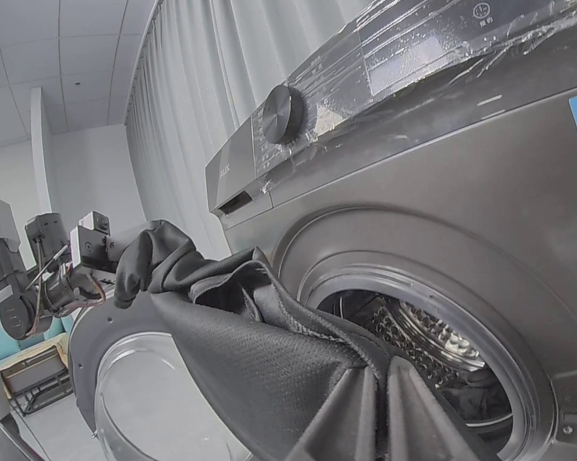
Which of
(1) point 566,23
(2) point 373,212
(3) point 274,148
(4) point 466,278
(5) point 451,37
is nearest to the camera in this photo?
(1) point 566,23

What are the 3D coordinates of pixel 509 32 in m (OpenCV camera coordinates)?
(0.107, -0.106, 0.091)

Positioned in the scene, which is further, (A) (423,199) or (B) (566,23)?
(A) (423,199)

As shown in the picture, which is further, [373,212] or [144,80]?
[144,80]

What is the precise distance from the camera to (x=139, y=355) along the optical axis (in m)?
0.430

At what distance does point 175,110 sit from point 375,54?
2.336 m

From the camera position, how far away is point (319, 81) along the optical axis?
22.8 cm

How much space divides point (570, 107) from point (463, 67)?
6.6 cm

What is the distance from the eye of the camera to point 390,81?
16.3 centimetres

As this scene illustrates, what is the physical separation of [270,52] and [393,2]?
1050 millimetres

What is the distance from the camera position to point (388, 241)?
9.19 inches

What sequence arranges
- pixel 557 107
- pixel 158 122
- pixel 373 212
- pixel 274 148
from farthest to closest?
pixel 158 122
pixel 274 148
pixel 373 212
pixel 557 107

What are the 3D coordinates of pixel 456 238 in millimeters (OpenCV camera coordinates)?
(120, 7, 176)

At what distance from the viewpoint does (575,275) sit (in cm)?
10.6

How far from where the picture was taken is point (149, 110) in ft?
9.481

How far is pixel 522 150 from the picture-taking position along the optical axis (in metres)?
0.115

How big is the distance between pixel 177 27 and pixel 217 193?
2.159m

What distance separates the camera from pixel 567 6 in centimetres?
6.2

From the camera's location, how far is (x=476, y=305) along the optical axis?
0.181 meters

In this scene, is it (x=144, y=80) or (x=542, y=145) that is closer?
(x=542, y=145)

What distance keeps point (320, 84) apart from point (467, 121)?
13.7 cm

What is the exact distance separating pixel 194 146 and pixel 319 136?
1.866 metres

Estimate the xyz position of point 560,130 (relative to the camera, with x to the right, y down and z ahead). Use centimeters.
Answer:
(14.0, -5.4, 9.4)
